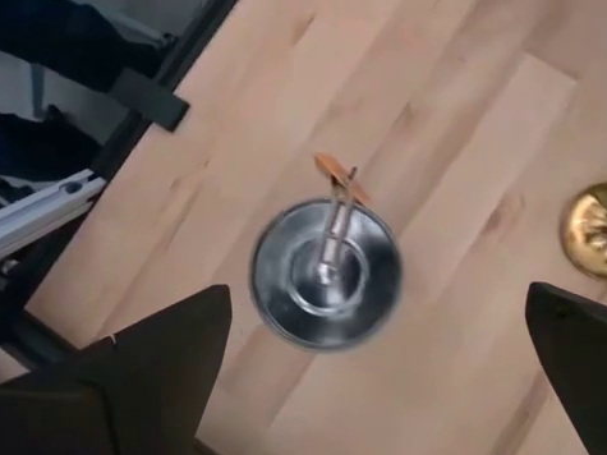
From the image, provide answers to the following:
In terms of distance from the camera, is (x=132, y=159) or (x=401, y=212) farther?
(x=132, y=159)

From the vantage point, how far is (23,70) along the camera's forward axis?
3.839ft

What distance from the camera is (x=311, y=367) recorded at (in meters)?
0.285

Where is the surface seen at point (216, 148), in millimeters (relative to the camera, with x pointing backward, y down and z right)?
(-310, -57, -62)

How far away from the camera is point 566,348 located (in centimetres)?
8.5

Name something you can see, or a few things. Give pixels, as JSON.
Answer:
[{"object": "silver can", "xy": [325, 274]}]

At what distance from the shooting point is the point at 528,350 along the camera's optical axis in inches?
10.37

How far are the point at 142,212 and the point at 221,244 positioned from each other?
0.064 meters

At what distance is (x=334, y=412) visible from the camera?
0.279m

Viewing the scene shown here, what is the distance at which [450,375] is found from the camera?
27.0 centimetres

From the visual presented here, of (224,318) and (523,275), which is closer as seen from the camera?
(224,318)

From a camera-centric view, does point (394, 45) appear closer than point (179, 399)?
No

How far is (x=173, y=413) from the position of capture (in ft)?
0.263

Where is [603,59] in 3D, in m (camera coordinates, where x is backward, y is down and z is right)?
(-0.274, -0.119, 0.213)

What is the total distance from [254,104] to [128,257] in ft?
0.472

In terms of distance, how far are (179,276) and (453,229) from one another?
7.70 inches

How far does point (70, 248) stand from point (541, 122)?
0.350 metres

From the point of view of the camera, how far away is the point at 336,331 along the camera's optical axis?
206 millimetres
